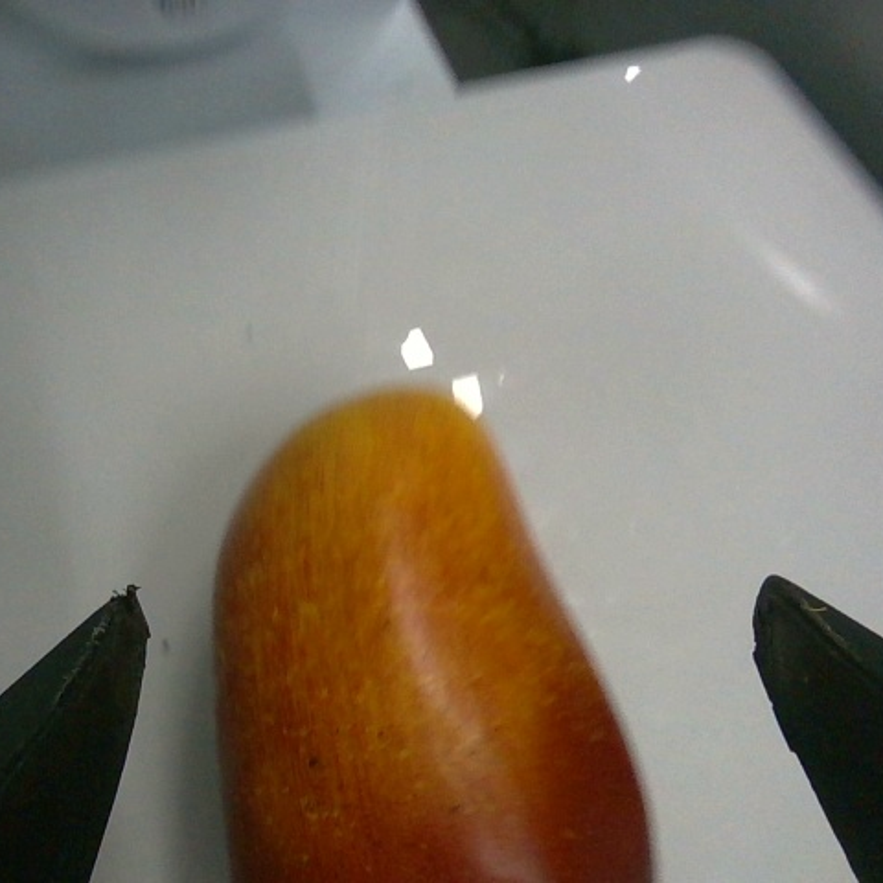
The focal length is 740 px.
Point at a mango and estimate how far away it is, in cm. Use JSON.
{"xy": [418, 665], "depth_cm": 10.1}
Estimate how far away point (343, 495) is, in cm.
11.5
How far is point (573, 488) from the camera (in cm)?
17.9
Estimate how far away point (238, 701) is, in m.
0.11
